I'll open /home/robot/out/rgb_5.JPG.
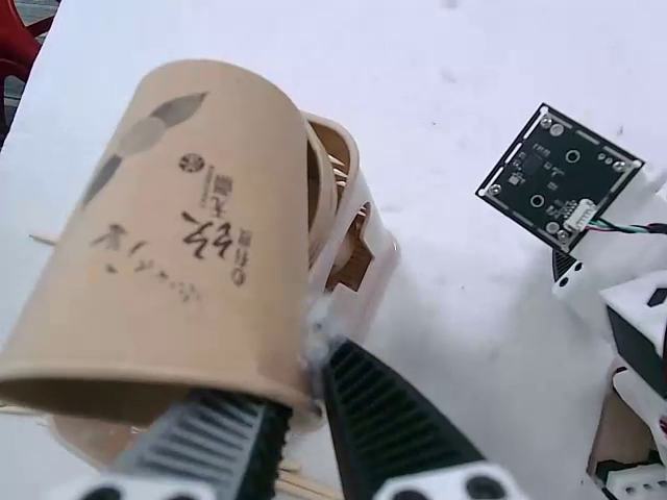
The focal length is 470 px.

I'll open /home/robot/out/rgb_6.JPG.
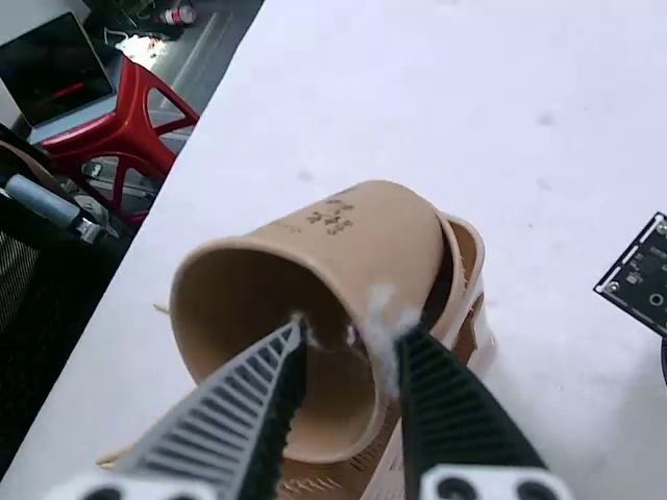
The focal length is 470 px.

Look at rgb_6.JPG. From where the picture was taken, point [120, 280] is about 0.472 m away.
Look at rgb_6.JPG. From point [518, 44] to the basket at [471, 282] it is 0.328 m.
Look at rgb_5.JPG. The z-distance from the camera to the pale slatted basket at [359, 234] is 0.219 m.
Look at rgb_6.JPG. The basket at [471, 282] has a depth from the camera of 0.187 m.
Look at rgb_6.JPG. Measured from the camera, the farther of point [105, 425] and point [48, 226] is point [48, 226].
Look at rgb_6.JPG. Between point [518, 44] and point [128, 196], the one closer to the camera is point [518, 44].
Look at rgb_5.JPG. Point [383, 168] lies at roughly 0.336 m from the camera.
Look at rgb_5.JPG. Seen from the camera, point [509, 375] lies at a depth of 0.287 m.
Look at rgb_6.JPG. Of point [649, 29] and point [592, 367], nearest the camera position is point [592, 367].
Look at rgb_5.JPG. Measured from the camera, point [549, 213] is 0.161 m away.
